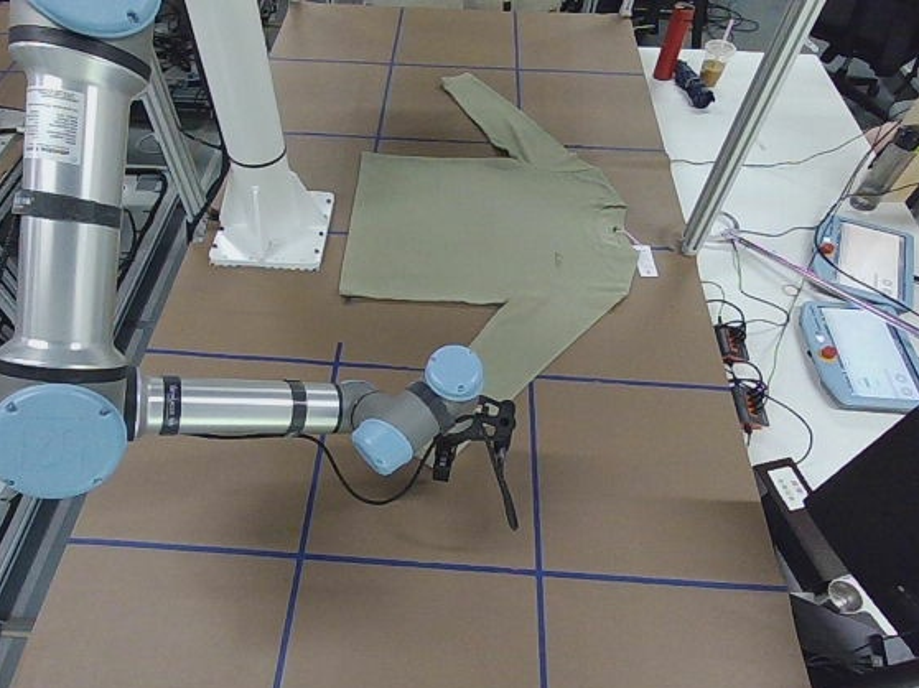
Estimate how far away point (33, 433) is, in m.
0.548
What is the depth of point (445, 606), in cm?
97.7
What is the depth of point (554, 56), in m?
1.985
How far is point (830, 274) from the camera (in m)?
1.507
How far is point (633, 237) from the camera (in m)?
1.482
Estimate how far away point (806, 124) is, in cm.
195.3
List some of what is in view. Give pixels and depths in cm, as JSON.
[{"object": "clear bottle black lid", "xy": [888, 160], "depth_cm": 162.7}, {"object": "aluminium frame post", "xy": [791, 37], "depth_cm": 102.7}, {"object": "black laptop computer", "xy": [886, 506], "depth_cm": 86.0}, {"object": "dark folded umbrella", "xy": [685, 76], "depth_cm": 204.1}, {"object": "red water bottle", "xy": [677, 30], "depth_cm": 194.5}, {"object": "white paper price tag", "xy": [646, 264], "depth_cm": 142.2}]
